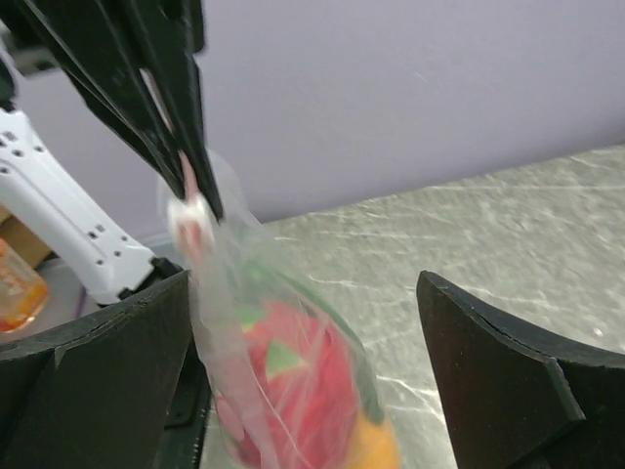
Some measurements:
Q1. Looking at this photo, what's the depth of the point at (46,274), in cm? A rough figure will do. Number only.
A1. 73

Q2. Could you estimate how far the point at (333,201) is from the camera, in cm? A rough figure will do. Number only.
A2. 71

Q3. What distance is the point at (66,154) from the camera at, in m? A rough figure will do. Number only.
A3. 0.64

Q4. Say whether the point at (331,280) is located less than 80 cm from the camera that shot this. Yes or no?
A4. yes

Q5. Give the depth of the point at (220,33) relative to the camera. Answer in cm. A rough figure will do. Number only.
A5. 53

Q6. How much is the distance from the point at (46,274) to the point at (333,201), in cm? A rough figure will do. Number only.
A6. 57

